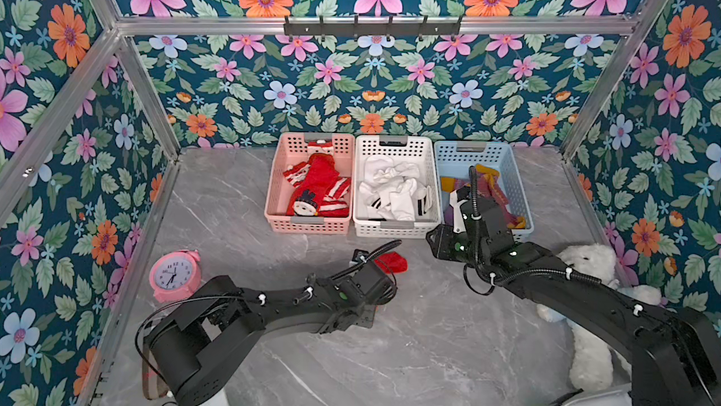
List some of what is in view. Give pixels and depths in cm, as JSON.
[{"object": "maroon sock yellow toe", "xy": [487, 177], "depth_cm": 107.2}, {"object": "white sock", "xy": [392, 189], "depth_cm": 105.1}, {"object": "pink plastic basket", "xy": [310, 191], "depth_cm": 106.0}, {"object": "white teddy bear", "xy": [594, 361], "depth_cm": 79.2}, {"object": "black hook rail", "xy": [426, 27], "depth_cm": 91.9}, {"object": "blue plastic basket", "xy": [499, 179], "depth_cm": 115.1}]
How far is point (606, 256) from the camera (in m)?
0.898
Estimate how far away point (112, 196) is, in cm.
98.2
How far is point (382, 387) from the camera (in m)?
0.818
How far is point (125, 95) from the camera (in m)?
1.034
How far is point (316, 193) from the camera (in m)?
1.065
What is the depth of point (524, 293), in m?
0.614
